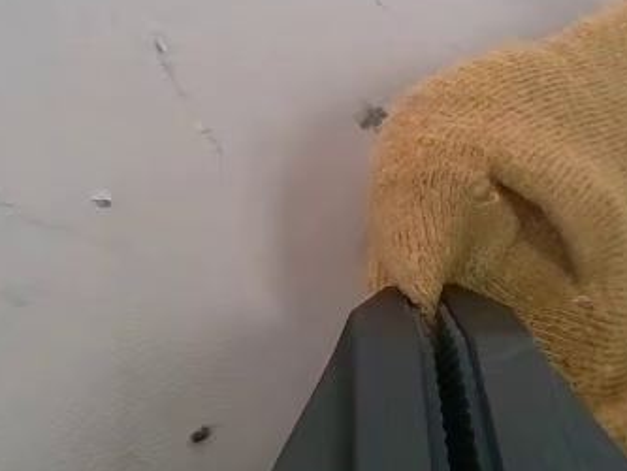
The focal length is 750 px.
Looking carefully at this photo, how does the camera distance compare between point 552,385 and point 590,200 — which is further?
point 590,200

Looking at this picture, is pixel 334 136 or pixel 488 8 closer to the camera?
pixel 334 136

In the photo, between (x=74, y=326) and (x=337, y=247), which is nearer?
(x=74, y=326)

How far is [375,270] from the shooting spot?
0.340 ft

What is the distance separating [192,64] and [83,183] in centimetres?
2.7

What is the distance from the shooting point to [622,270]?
0.369ft

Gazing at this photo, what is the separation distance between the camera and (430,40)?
0.468 ft

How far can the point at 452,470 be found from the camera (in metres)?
0.07

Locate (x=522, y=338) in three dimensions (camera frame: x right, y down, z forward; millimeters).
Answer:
(23, 11, 80)

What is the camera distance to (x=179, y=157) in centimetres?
10.1

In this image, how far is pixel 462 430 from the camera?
0.07m

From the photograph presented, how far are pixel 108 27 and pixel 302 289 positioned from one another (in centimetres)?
4.5

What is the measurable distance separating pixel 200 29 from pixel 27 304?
5.2cm

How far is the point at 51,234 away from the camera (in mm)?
87

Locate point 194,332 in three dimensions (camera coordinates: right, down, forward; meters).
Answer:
(-0.014, 0.012, 0.091)

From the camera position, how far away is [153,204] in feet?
0.32

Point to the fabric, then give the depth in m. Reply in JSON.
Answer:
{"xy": [597, 211], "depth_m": 0.110}
